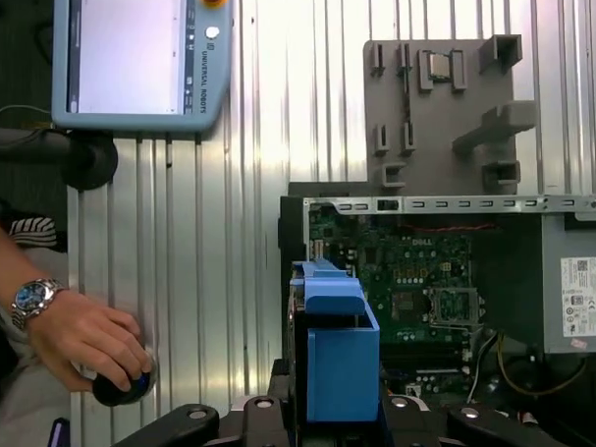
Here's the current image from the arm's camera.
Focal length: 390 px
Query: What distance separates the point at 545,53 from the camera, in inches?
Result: 21.8
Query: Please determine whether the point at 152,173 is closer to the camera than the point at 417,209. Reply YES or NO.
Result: NO.
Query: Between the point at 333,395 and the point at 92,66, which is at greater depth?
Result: point at 92,66
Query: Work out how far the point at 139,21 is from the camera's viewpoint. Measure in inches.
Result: 20.1
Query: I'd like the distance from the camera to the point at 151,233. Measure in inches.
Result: 20.8
